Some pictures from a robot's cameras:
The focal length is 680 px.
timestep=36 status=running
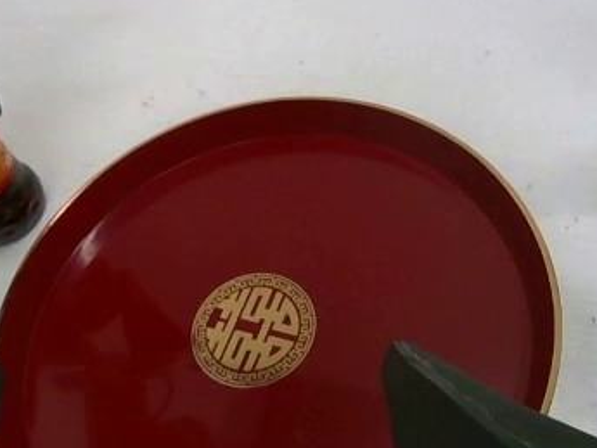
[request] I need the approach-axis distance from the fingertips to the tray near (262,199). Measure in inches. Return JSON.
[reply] {"value_in": 8.8}
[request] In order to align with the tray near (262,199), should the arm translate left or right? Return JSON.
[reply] {"value": "right"}
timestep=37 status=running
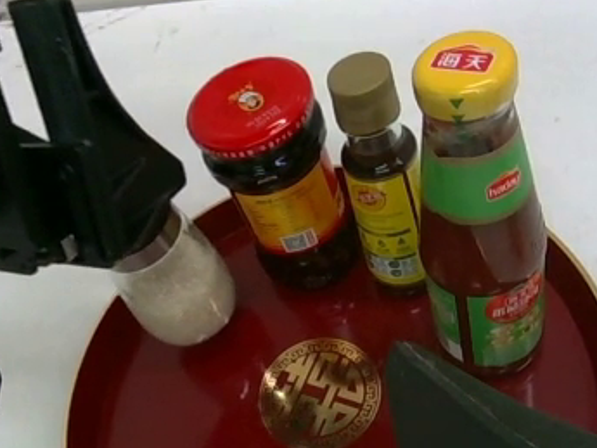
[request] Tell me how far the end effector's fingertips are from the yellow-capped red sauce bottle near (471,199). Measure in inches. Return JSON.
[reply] {"value_in": 5.9}
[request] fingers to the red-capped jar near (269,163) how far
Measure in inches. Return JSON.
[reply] {"value_in": 7.9}
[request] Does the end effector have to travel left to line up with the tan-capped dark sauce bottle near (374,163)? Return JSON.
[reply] {"value": false}
